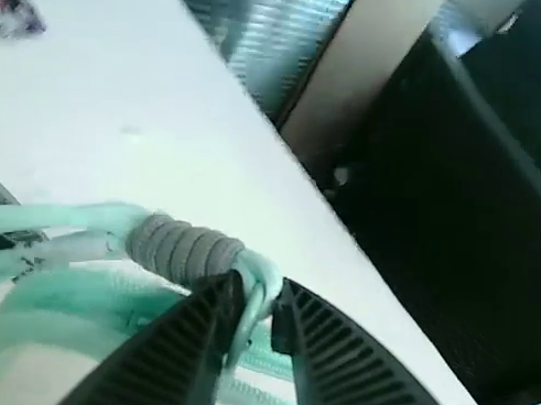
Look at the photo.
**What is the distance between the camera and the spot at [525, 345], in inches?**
25.2 in.

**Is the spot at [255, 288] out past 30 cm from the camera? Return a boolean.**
False

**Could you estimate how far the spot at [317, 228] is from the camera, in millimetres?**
527 mm.

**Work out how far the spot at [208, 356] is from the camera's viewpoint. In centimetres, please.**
10.3 cm.

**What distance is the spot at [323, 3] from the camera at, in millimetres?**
1203 mm.

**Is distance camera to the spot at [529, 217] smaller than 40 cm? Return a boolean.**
False

